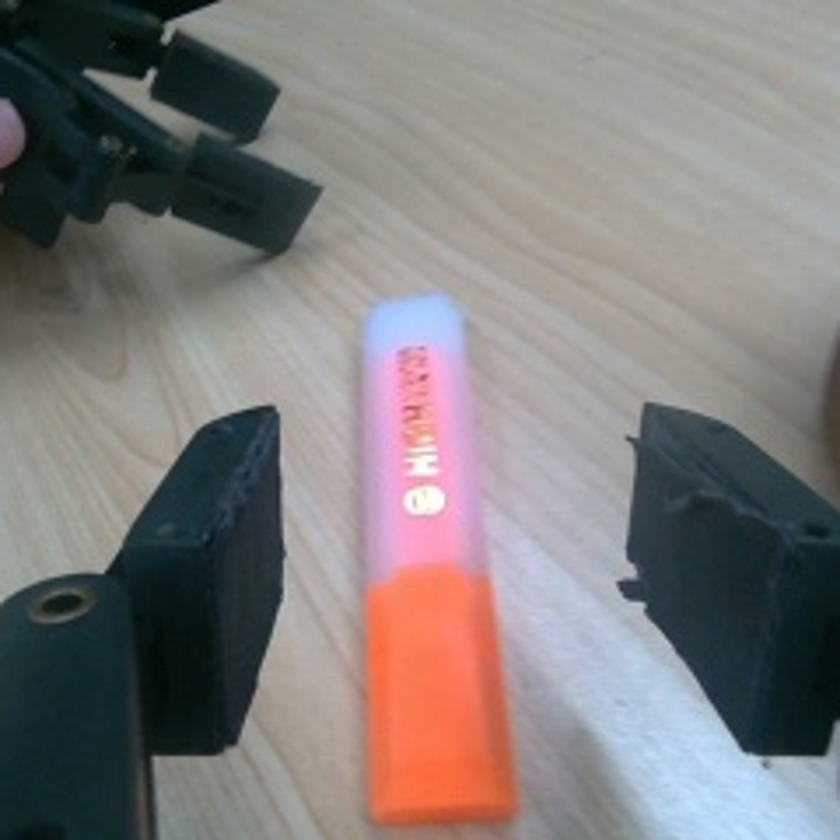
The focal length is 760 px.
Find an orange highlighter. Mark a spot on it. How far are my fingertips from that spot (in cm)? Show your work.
Where the fingertips would meet: pixel (454, 463), depth ~ 11.2 cm
Orange highlighter: pixel (439, 708), depth ~ 12.8 cm
Forward = object depth - fingertip depth = 12.8 - 11.2 = 1.6 cm
Right of the fingertips ~ -0.1 cm
Down from the fingertips ~ 4.2 cm
Total distance = sqrt(forward**2 + right**2 + down**2) = sqrt(1.6**2 + (-0.1)**2 + 4.2**2) = 4.5 cm
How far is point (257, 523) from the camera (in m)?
0.086
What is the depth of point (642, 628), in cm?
14.5
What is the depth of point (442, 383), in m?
0.174
